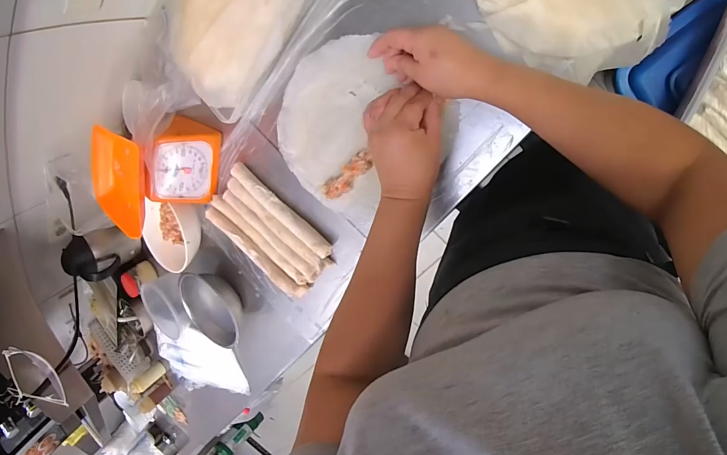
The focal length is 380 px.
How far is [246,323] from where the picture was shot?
768mm

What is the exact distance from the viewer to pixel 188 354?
2.957ft

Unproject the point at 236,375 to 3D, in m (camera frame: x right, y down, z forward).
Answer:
(-0.328, 0.368, 0.871)

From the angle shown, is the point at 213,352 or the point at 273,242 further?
the point at 213,352

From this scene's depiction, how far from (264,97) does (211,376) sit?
0.761m

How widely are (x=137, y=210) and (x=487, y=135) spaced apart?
51.3 centimetres

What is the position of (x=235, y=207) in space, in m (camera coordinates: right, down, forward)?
(-0.211, -0.031, 0.602)

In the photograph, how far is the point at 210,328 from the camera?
2.363ft

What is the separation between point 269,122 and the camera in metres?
0.540

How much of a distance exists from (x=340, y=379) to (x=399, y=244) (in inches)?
5.84

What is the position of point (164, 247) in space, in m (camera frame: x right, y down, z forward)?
(-0.415, 0.043, 0.715)

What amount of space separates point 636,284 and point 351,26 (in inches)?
16.12

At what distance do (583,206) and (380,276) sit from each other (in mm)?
237

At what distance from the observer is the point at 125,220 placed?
535 millimetres

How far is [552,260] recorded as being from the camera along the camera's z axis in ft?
0.917

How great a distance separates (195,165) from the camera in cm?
58.2

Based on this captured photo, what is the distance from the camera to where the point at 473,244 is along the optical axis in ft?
1.287

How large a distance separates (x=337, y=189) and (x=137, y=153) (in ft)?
1.036

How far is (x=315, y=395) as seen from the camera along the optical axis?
1.142 ft
